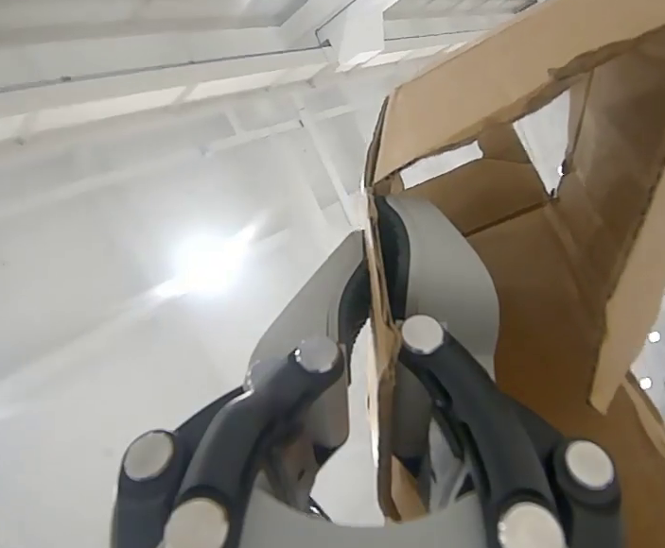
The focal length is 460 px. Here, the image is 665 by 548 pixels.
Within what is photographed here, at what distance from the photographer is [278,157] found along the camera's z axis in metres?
4.251

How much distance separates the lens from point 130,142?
11.326 feet

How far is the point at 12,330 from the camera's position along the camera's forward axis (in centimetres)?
292.5

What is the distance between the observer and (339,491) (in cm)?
391.1

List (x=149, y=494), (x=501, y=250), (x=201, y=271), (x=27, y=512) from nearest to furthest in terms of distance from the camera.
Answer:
(x=149, y=494) < (x=501, y=250) < (x=27, y=512) < (x=201, y=271)

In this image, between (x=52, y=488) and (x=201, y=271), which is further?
(x=201, y=271)

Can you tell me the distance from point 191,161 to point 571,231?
3.874m

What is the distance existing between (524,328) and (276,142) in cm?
431.6

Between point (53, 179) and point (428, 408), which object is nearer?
point (428, 408)

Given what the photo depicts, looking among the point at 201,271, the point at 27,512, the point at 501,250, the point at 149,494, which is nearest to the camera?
the point at 149,494

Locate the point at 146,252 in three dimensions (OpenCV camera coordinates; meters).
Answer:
(-1.357, -0.159, 3.450)

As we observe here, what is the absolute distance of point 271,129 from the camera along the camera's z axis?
4.217 meters

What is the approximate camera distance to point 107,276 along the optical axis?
328.5cm

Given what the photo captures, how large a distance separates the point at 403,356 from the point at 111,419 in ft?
11.725

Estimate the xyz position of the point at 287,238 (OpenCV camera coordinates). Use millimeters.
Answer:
(-356, -325, 4165)

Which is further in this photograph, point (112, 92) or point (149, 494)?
point (112, 92)

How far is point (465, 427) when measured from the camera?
73 mm

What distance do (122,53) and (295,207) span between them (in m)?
1.921

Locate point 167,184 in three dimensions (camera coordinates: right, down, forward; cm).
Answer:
(-126.5, -70.7, 359.9)

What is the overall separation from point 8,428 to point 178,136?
234.8cm

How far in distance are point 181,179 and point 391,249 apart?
3.822 meters

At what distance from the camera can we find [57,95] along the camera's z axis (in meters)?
2.911

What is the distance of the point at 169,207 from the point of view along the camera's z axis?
359.1 centimetres
